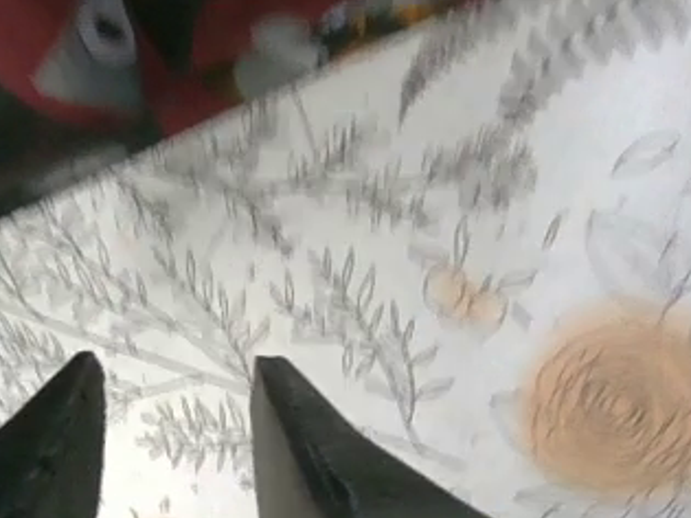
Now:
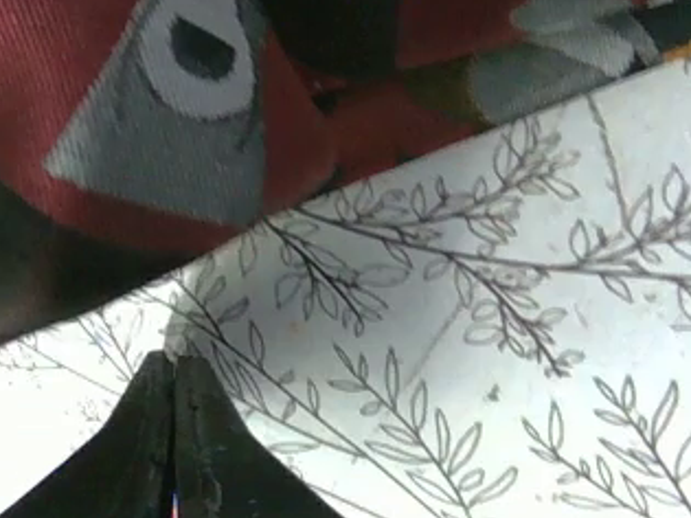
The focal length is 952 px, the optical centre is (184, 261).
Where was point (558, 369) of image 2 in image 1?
[288, 250]
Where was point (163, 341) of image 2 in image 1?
[40, 265]
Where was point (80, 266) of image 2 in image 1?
[28, 144]
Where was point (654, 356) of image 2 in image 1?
[338, 236]
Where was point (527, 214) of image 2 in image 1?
[263, 154]
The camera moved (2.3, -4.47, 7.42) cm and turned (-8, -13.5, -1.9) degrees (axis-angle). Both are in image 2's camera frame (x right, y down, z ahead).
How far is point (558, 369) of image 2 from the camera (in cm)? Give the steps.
Match in image 1: (288, 250)
Lens distortion: small
Corrected for the turn = (288, 250) rotated by (8, 13.5, 1.9) degrees = (531, 119)
Parallax in y = 119 − 369 = -250 px
Pixels from centre = 119 − 261 = -142 px
Depth = (focal length × move down − pixels from centre × move ahead) / parallax = (952 × (-4.47) − (-142) × 7.42) / (-250) = (-4255.44 − (-1053.64)) / (-250) = -3201.8 / (-250) = 12.8 cm
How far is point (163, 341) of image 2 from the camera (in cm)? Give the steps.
Match in image 1: (40, 265)
Lens distortion: small
Corrected for the turn = (40, 265) rotated by (8, 13.5, 1.9) degrees = (268, 130)
Parallax in y = 130 − 341 = -211 px
Pixels from centre = 130 − 261 = -131 px
Depth = (focal length × move down − pixels from centre × move ahead) / parallax = (952 × (-4.47) − (-131) × 7.42) / (-211) = (-4255.44 − (-972.02)) / (-211) = -3283.42 / (-211) = 15.6 cm
